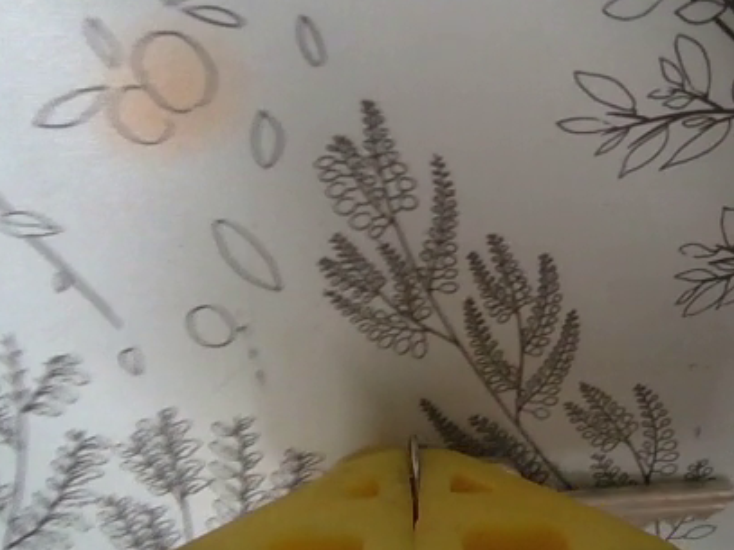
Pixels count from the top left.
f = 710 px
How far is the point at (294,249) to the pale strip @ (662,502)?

7 cm

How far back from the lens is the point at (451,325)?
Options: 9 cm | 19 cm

9 cm

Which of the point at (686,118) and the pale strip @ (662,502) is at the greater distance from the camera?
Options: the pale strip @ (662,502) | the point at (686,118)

the pale strip @ (662,502)

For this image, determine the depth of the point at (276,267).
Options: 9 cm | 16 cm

9 cm

